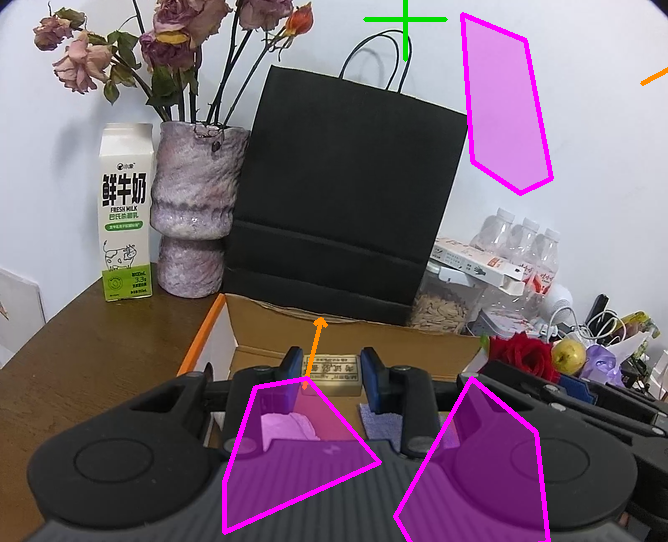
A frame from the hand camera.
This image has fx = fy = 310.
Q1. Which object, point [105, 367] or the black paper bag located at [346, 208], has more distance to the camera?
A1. black paper bag located at [346, 208]

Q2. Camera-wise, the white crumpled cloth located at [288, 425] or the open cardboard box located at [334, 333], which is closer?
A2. white crumpled cloth

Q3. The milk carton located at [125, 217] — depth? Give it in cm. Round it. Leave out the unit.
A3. 32

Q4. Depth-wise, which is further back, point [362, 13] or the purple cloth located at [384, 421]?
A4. point [362, 13]

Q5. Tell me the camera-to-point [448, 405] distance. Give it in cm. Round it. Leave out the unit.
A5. 9

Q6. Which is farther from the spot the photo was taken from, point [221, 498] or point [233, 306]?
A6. point [233, 306]

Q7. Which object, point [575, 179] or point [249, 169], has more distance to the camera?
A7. point [575, 179]

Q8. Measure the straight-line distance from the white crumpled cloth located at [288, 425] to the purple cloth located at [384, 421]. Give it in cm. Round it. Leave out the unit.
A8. 10

